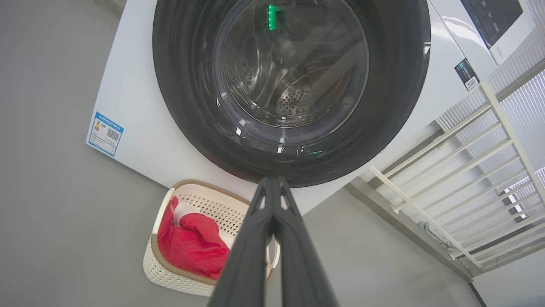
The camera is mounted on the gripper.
* **the point at (x=378, y=185) behind the point at (x=197, y=48) (depth) (mm):** 1326
* **depth to the point at (x=489, y=183) (mm):** 1671
* **the point at (x=483, y=70) camera distance (mm):** 350
* **the point at (x=355, y=79) camera depth (mm):** 414
